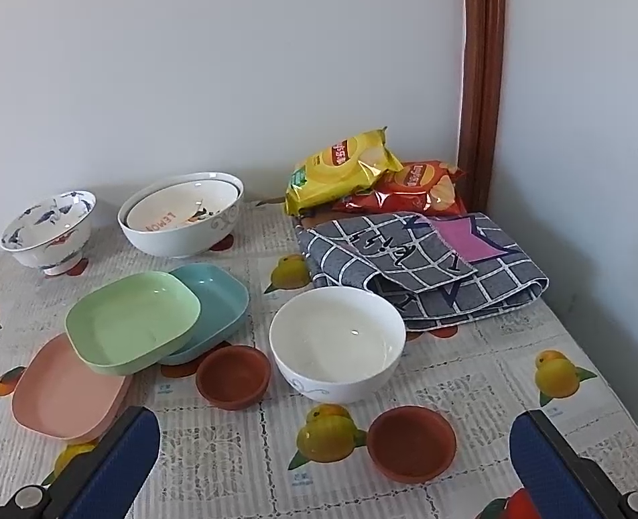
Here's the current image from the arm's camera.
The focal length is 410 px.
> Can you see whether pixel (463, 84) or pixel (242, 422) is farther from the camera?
pixel (463, 84)
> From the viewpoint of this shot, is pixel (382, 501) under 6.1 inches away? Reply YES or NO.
NO
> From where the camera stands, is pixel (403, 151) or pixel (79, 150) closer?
pixel (79, 150)
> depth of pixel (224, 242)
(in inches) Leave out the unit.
24.2
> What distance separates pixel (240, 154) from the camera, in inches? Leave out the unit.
27.5
